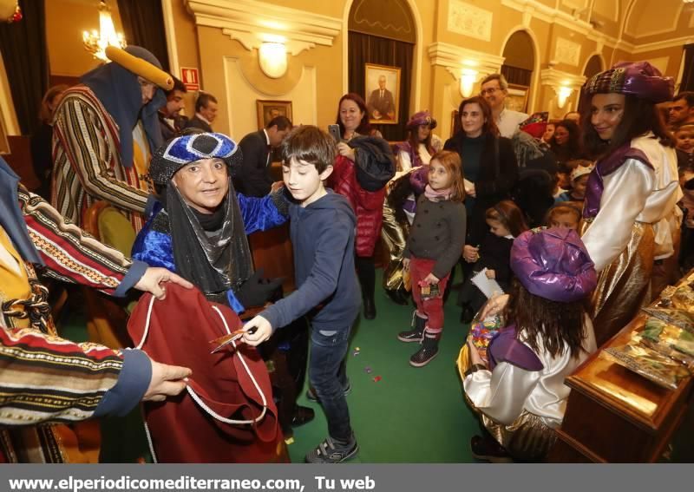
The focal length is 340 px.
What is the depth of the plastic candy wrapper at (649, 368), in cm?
112.9
